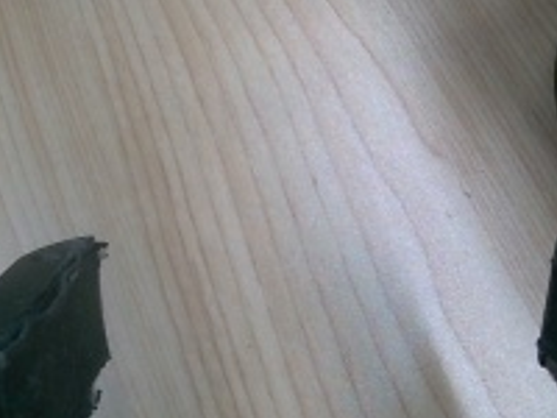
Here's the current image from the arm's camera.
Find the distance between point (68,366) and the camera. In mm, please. 82 millimeters.
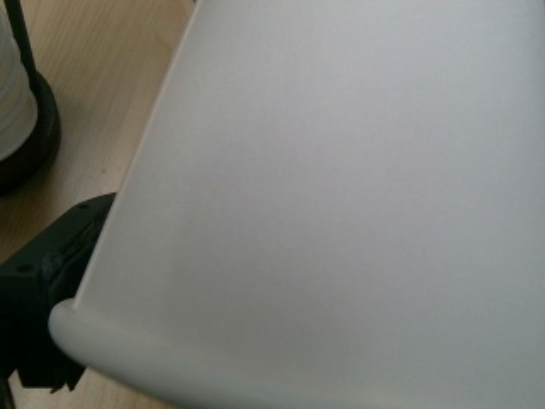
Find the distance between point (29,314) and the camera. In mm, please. 60 millimeters.
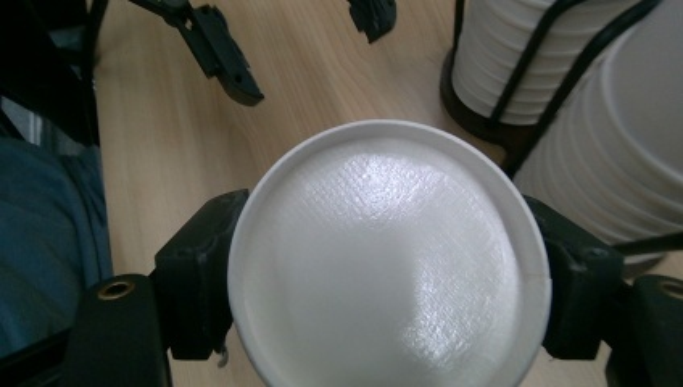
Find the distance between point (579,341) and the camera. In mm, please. 72 millimeters.
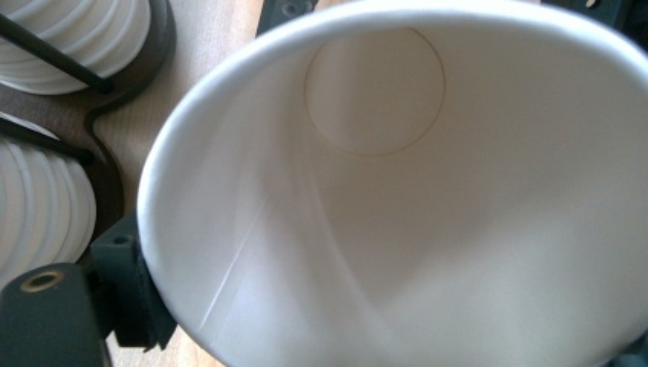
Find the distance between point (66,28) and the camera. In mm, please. 127 millimeters.
